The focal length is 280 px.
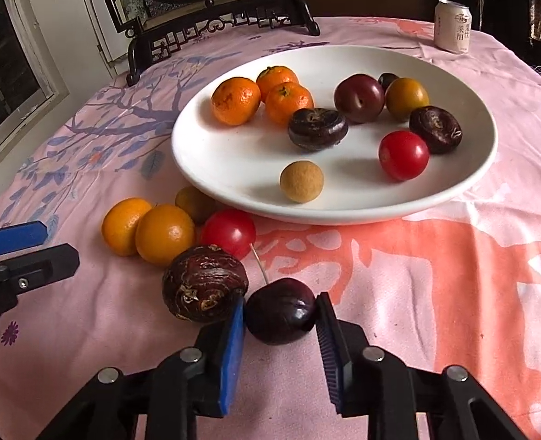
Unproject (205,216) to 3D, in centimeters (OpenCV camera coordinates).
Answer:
(-3.9, -0.2, 16.8)

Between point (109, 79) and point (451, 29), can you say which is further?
point (109, 79)

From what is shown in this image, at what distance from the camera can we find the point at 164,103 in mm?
334

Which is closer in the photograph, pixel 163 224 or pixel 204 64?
pixel 163 224

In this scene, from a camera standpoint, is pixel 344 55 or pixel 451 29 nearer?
pixel 344 55

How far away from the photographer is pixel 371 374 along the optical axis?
68mm

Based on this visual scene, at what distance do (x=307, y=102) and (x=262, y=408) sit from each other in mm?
204

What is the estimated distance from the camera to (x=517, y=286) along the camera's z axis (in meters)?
0.105

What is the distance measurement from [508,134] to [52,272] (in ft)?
1.148

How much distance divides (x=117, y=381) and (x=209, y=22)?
1.991 feet

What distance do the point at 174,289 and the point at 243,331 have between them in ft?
0.112

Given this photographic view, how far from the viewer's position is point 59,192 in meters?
0.261

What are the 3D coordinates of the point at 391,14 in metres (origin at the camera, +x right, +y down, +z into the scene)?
(0.460, -0.813, 0.816)

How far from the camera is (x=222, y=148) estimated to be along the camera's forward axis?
0.217 meters

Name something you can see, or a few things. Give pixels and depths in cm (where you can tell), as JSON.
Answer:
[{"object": "dark cherry", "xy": [281, 317], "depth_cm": 10.6}, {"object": "drink can", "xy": [451, 25], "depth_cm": 29.5}, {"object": "dark water chestnut", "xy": [204, 282]}, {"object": "red tomato", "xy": [403, 154], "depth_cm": 14.6}, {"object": "white plate", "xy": [240, 169], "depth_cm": 19.7}, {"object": "longan", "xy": [301, 181], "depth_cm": 15.7}]

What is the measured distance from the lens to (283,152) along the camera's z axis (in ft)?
0.664

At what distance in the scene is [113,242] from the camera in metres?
0.157

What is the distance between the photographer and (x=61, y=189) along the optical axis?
0.264 m
